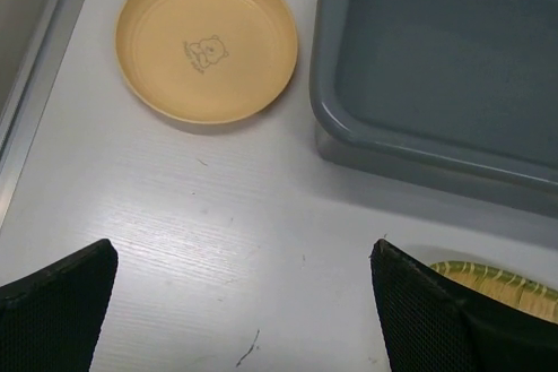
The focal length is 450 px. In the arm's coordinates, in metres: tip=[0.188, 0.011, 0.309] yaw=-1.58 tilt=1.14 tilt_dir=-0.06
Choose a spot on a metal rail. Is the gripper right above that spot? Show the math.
Metal rail: at (22, 111)
Where the gripper would land: (218, 288)
Error right in the picture ≈ -0.213 m
Error up in the picture ≈ 0.178 m
Picture right, in the arm's axes = (cos(yaw), sin(yaw)) = (cos(-1.58), sin(-1.58)) = (-0.009, -1.000)
Picture up, in the arm's axes = (-sin(yaw), cos(yaw)) = (1.000, -0.009)
Move = error right · picture right + error up · picture up = -0.213 · (-0.009, -1.000) + 0.178 · (1.000, -0.009) = (0.180, 0.211) m
Goal = tip + move = (0.188, 0.011) + (0.180, 0.211) = (0.368, 0.222) m
Length of the move = √(0.180² + 0.211²) = 0.277 m
Lined up (within 0.02 m)? 0.277 ≥ 0.02, so no
